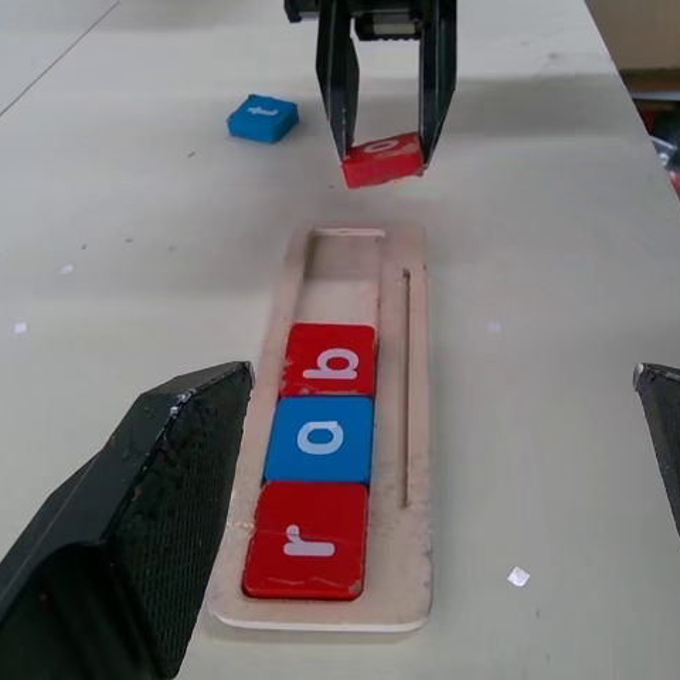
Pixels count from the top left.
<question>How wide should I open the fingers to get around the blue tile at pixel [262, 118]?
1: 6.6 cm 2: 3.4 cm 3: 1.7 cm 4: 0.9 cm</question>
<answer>2</answer>
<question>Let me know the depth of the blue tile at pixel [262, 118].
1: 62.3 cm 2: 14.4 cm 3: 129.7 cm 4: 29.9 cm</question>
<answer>4</answer>
